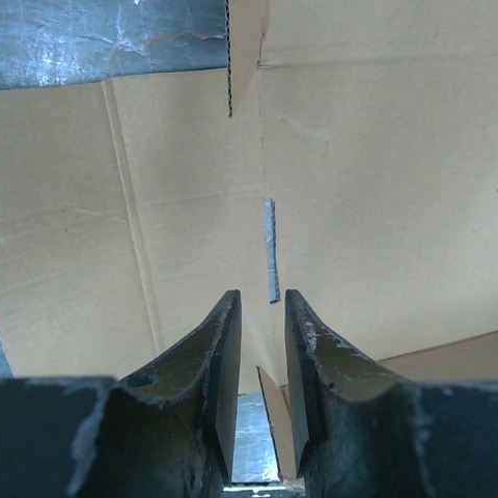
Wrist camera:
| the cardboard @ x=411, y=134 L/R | right |
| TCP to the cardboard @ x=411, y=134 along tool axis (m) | 0.096 |
